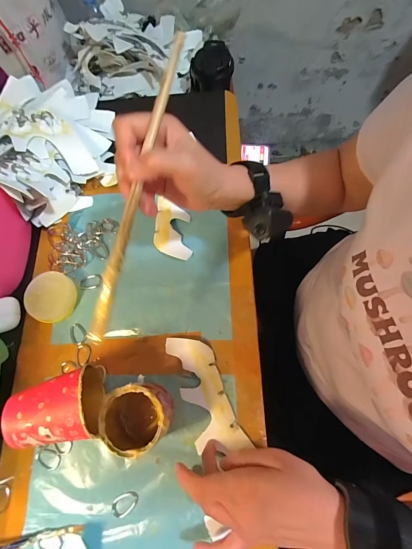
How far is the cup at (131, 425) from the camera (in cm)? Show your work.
Opposite edges: (134, 382), (134, 458)
Real size across the view ≈ 8.4 cm
Size in the image = 458 - 382 = 76 px
Focal length ≈ 280 px
Distance from the camera = focal length × real size / size in the image = 280 × 8.4 / 76 = 30.9 cm
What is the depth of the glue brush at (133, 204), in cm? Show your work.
Opposite edges: (178, 31), (94, 341)
Real size across the view ≈ 27.9 cm
Size in the image = √((178 - 94)² + (341 - 31)²) = 321 px
Distance from the camera = focal length × real size / size in the image = 280 × 27.9 / 321 = 24.3 cm
